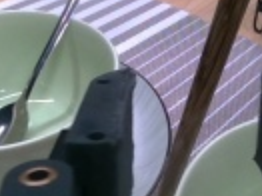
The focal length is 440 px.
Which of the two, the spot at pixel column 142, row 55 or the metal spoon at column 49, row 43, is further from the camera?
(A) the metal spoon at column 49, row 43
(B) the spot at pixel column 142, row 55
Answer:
B
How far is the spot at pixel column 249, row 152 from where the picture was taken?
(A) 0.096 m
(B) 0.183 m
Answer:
B
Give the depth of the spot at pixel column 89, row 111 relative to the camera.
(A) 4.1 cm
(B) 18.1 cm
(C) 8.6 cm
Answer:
C
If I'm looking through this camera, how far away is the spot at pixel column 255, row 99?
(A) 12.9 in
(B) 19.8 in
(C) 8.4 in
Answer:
A
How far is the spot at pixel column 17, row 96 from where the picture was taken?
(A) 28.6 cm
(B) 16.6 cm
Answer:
A
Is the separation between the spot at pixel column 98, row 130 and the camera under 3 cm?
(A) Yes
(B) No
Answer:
B
